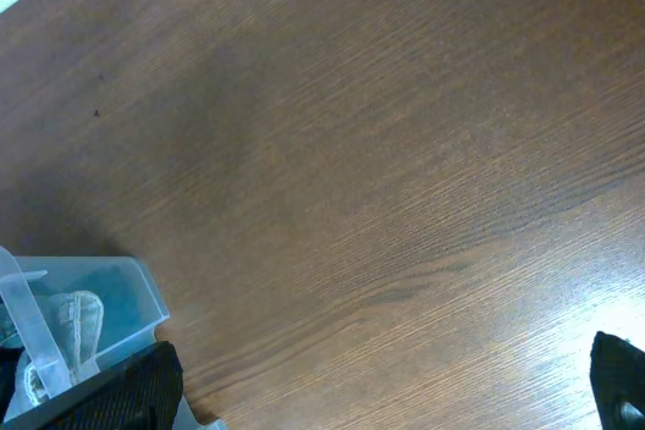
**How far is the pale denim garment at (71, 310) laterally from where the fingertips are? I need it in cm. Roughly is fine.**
left by 21

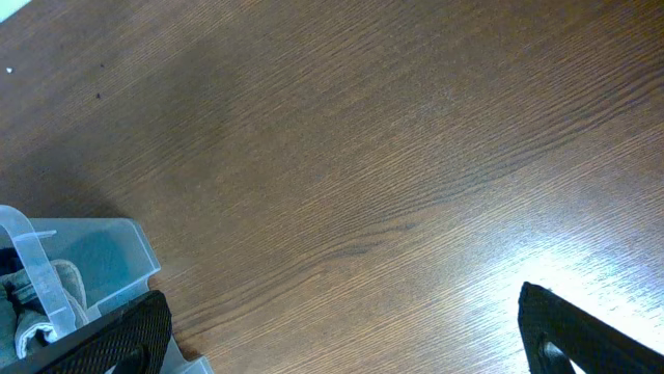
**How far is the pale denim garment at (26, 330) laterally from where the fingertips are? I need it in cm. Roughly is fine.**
left by 22

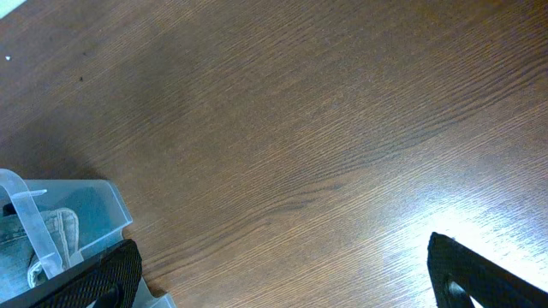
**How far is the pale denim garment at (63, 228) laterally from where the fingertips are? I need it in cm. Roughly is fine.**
left by 21

